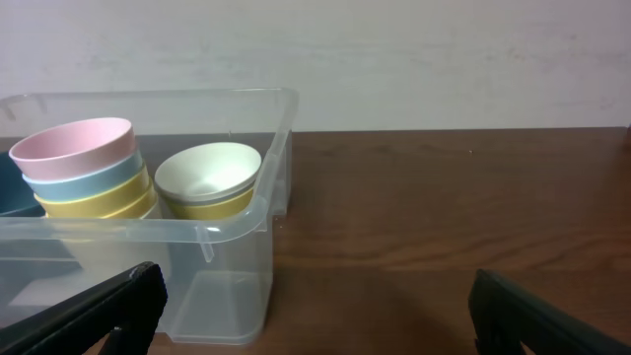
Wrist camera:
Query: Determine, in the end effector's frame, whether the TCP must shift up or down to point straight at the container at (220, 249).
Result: down
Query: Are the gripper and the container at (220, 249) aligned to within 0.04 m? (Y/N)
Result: N
